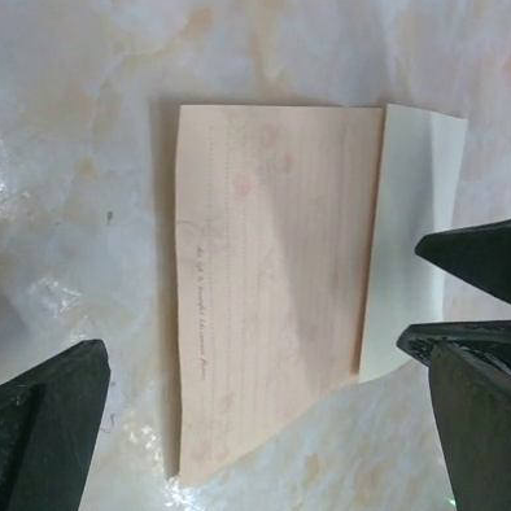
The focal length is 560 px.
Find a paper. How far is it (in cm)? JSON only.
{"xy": [276, 164], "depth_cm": 22.0}
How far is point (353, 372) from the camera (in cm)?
30.5
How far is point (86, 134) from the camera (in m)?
0.157
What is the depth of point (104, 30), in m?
0.154
